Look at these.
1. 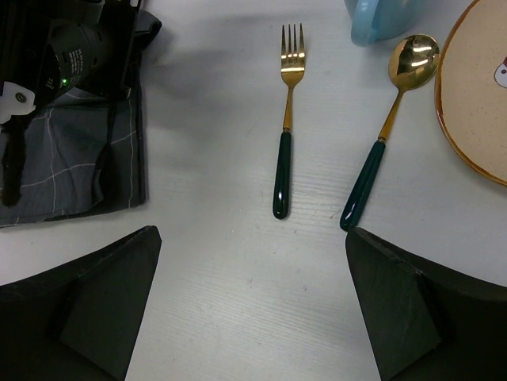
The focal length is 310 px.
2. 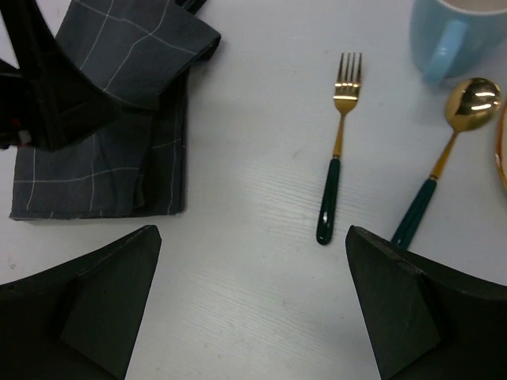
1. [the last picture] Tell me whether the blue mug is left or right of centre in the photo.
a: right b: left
a: right
